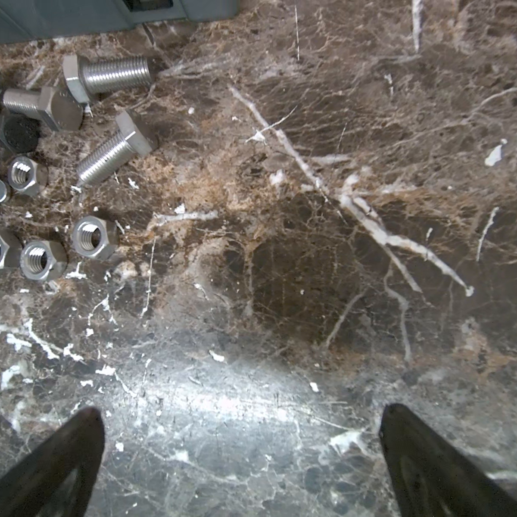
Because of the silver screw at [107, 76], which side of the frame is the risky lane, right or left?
left
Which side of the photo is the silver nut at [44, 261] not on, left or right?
right
